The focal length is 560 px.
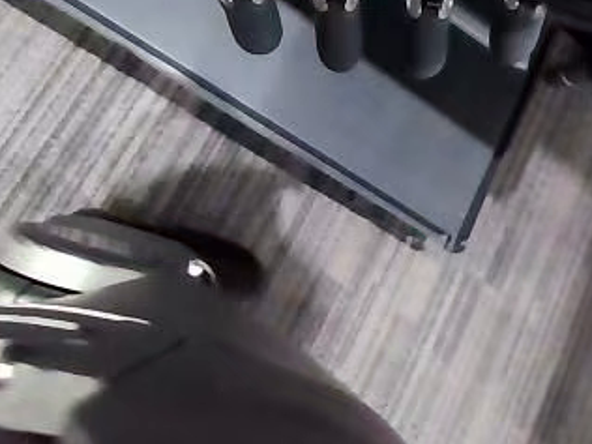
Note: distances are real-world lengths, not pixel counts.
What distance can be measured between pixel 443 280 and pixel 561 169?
0.232 m

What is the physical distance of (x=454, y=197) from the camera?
521 millimetres

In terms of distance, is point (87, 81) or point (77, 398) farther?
point (87, 81)

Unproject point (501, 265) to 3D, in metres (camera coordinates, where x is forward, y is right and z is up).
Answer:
(0.680, 0.256, -0.055)

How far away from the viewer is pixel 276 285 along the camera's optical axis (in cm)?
61.3

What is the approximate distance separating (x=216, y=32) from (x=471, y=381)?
47.8cm

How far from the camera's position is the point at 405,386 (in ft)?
2.109

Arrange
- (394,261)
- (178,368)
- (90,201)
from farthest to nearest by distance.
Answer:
(394,261) > (90,201) > (178,368)

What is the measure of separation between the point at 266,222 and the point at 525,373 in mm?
375

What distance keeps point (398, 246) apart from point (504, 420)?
256 millimetres

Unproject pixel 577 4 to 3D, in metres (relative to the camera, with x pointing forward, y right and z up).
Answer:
(0.063, 0.034, 0.026)

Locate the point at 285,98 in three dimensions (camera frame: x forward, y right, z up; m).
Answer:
(0.484, -0.007, 0.104)

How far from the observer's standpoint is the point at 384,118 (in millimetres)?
506

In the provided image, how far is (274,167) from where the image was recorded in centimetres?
61.8

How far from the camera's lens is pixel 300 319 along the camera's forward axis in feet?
2.027

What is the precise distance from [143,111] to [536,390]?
0.560m

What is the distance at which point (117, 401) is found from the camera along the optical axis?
0.517ft

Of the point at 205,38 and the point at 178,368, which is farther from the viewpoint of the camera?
the point at 205,38

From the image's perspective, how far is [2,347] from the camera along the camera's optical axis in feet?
0.612

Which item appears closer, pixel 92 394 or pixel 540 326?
pixel 92 394

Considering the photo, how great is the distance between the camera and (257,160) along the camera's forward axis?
2.012ft

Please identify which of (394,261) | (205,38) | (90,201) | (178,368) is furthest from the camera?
(394,261)

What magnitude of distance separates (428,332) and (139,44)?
425 mm
